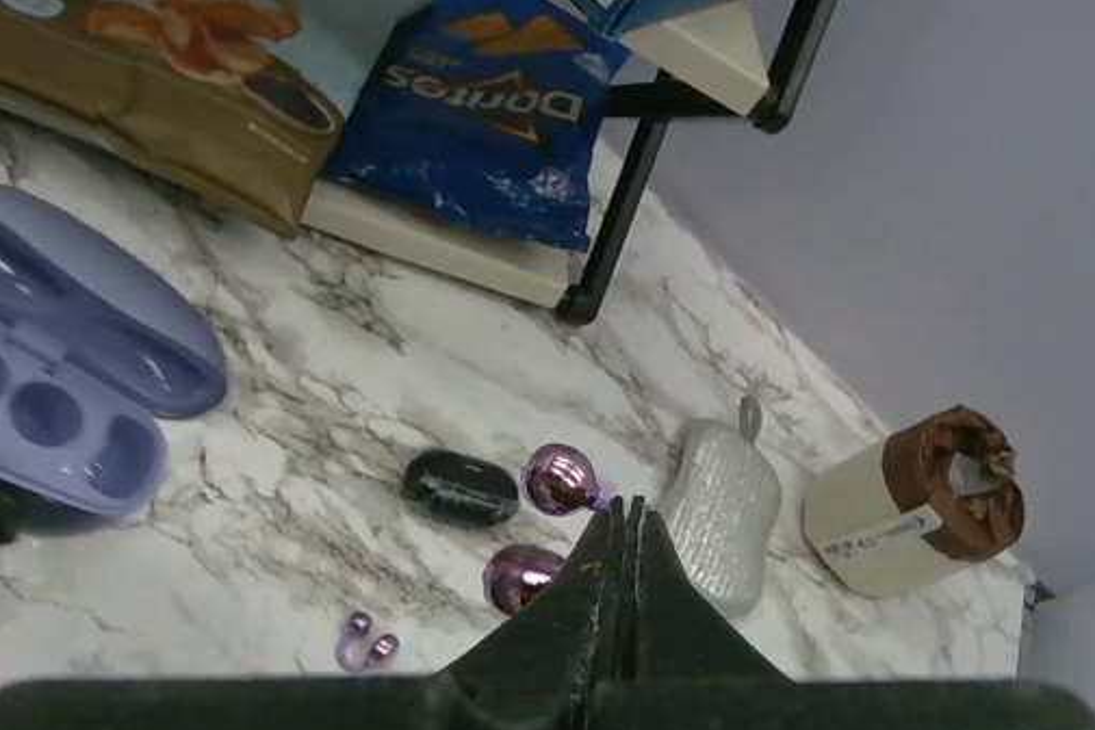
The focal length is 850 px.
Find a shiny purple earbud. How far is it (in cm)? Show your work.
Pixel: (558, 477)
Edge pixels: (523, 479), (597, 479)
Apparent span = 597 - 523 = 74 px
Actual span ~ 1.3 cm
Depth = focal length * actual span / apparent span = 850 * 1.3 / 74 = 14.9 cm
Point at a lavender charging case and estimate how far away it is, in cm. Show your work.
Pixel: (85, 352)
Edge pixels: (95, 230), (95, 527)
Apparent span = 527 - 230 = 297 px
Actual span ~ 5.7 cm
Depth = focal length * actual span / apparent span = 850 * 5.7 / 297 = 16.3 cm
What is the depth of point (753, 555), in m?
0.589
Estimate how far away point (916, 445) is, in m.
0.593
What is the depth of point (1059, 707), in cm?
3.3
